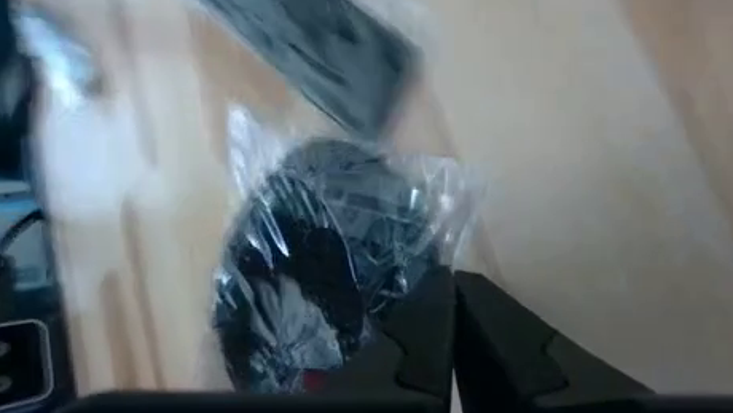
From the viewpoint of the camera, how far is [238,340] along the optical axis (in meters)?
0.153

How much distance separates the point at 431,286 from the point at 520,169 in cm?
2.8

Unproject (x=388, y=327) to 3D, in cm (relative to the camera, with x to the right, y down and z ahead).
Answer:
(0.3, 1.7, 7.4)

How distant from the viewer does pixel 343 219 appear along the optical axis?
0.131 metres

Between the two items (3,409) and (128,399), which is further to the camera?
(3,409)

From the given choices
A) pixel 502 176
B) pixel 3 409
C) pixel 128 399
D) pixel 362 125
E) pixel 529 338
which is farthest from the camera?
pixel 3 409

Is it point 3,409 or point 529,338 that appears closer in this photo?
point 529,338

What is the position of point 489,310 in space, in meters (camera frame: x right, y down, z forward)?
(0.019, 0.016, 0.080)

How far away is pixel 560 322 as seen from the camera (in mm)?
92

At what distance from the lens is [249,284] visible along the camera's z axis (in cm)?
15.0

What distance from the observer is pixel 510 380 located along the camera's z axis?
2.49 inches

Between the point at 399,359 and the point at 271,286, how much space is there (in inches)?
3.41

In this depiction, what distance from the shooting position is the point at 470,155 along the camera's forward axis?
104mm

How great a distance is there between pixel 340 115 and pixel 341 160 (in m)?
0.012

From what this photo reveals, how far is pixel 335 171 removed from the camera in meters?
0.133

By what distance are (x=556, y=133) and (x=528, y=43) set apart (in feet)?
0.058

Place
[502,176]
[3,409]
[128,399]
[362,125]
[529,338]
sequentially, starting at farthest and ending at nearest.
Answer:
[3,409] → [362,125] → [502,176] → [529,338] → [128,399]

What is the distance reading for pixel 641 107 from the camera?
0.262 ft

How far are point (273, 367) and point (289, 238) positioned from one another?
3.6 centimetres

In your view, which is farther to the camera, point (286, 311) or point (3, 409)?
point (3, 409)

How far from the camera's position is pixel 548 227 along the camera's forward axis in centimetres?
9.3

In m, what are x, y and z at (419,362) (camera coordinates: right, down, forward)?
(0.007, 0.019, 0.064)
